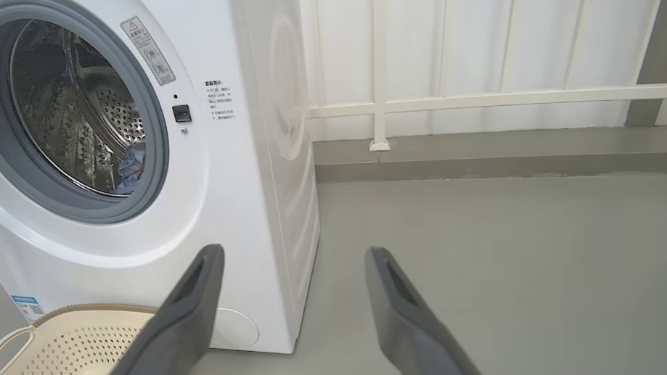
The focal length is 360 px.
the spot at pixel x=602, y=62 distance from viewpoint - 111.9 cm
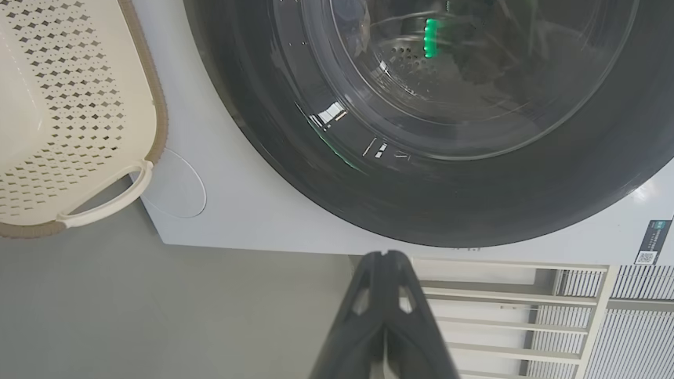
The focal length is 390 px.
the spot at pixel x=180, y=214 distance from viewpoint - 54.5 cm
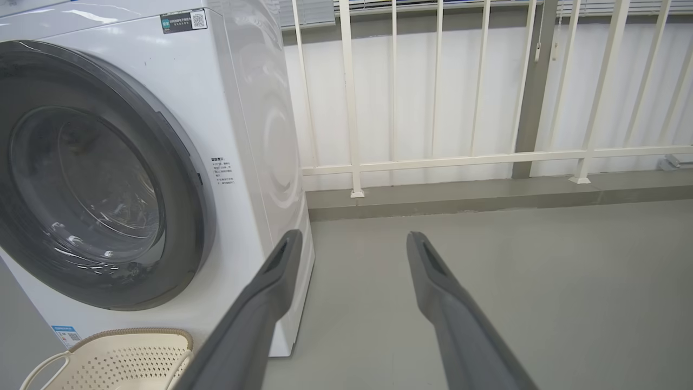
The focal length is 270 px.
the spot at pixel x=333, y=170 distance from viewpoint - 114.7 cm
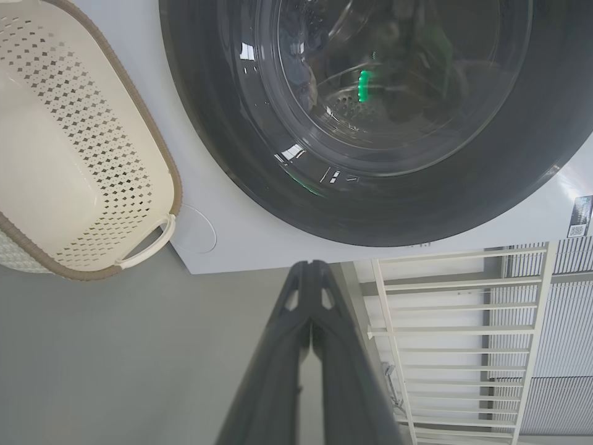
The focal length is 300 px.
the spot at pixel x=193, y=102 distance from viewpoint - 36.1 cm
